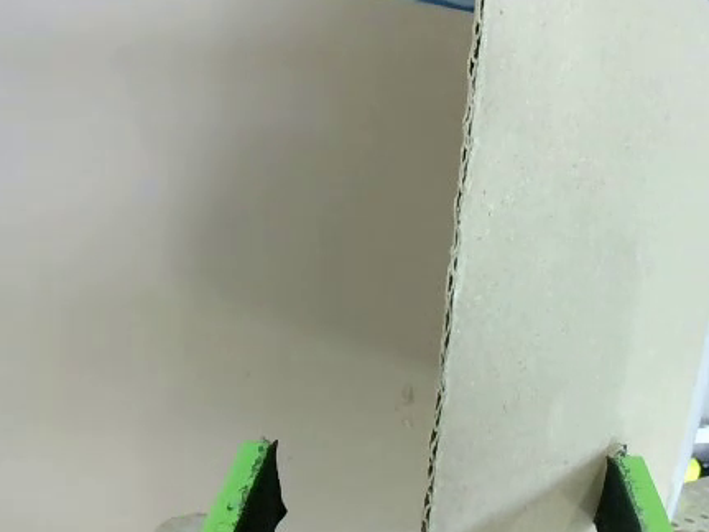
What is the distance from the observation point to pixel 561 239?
121 millimetres

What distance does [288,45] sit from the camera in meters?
0.233

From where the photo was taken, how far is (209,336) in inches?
9.73

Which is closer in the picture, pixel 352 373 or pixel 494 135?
pixel 494 135

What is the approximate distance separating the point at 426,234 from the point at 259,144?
0.082 meters

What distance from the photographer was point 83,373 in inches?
9.36

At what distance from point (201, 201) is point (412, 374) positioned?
0.121 m

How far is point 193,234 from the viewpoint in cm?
23.9

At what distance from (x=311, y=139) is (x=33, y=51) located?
12.4 centimetres

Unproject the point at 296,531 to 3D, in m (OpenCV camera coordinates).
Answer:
(-0.030, 0.129, 0.271)

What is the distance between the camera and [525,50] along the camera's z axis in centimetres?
11.0

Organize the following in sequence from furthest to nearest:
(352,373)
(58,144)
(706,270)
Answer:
(352,373), (58,144), (706,270)

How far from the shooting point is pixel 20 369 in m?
0.231

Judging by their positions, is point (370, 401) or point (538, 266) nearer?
point (538, 266)

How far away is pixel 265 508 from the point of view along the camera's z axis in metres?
0.129

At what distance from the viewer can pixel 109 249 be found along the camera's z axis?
232 mm

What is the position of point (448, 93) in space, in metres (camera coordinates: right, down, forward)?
(0.040, -0.076, 0.250)

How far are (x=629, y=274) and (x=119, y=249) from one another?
19.1cm

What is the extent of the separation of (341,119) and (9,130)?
0.140 metres

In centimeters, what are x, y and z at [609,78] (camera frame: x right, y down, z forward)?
(5.6, -4.3, 12.1)

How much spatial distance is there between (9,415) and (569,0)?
0.868 ft

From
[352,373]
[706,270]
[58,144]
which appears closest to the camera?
[706,270]
